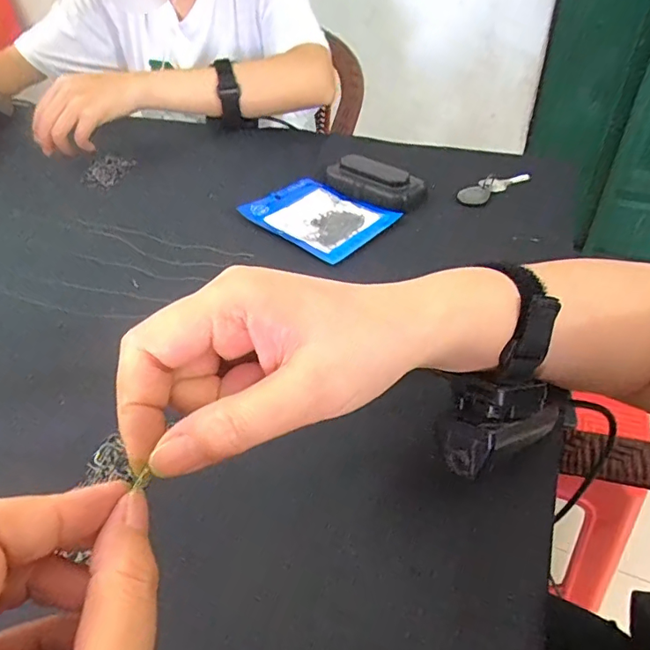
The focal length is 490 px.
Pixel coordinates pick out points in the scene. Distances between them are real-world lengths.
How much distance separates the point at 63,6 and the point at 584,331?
3.107 feet

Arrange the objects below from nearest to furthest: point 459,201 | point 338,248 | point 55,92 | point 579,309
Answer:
point 579,309
point 338,248
point 459,201
point 55,92

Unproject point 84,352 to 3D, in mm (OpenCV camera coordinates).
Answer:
(-367, 42, 756)

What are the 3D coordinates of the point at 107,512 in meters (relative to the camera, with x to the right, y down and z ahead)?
(-0.066, 0.057, 0.150)

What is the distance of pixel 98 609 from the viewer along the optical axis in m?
0.131

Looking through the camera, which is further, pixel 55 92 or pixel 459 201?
pixel 55 92

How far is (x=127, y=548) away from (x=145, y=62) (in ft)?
3.030

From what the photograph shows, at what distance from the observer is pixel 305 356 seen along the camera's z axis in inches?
7.04

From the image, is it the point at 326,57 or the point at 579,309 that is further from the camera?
the point at 326,57

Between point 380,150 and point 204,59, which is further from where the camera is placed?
point 204,59

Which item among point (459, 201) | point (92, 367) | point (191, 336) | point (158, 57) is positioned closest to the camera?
point (191, 336)

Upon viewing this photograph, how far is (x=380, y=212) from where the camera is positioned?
1.591 ft

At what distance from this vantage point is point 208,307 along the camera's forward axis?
0.578ft

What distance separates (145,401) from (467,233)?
0.400 meters

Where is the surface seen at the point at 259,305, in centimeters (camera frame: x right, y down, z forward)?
(-2.4, -0.7, 17.9)

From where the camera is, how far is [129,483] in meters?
0.162

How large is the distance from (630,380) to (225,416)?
24.9 cm

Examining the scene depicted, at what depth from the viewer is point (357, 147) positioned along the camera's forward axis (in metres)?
0.630

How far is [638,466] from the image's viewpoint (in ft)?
1.288

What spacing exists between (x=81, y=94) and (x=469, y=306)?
0.564 m

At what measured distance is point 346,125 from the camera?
3.167 ft

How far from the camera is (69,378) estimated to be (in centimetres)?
73.6

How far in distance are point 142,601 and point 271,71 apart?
67.5 centimetres
